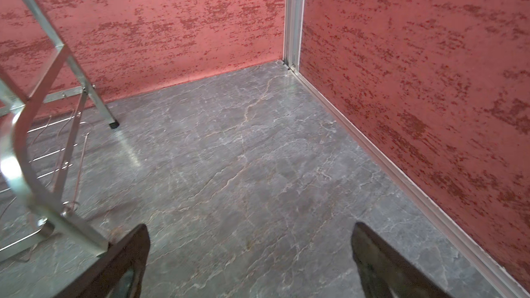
Query: How deep is the rack leg at (x=21, y=143) relative to the fingertips, in the gripper's pointing direction?
[A] 0.037 m
[B] 0.078 m
[C] 0.018 m
Result: B
Query: State the lateral offset of the rack leg at (x=21, y=143) with respect to the gripper tips.
[A] 0.178 m right
[B] 0.178 m left
Result: B
